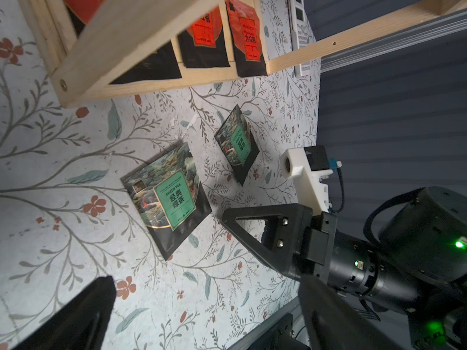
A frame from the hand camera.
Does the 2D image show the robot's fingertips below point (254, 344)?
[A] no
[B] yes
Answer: [A] no
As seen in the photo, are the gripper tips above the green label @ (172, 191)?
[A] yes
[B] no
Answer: [B] no
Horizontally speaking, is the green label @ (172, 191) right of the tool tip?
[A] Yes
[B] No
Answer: [B] No
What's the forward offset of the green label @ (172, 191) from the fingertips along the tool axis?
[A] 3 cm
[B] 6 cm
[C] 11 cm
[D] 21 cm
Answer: [C] 11 cm
